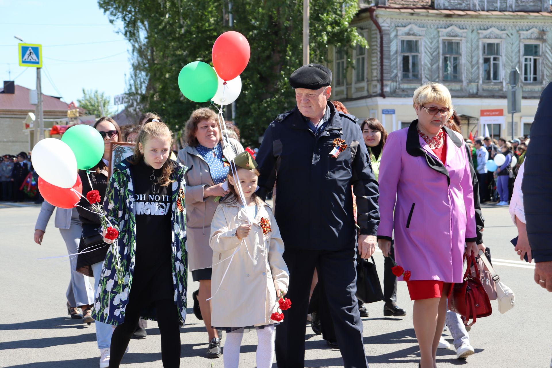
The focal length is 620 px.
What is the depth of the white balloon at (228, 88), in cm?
523.0
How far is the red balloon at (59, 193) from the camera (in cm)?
473.8
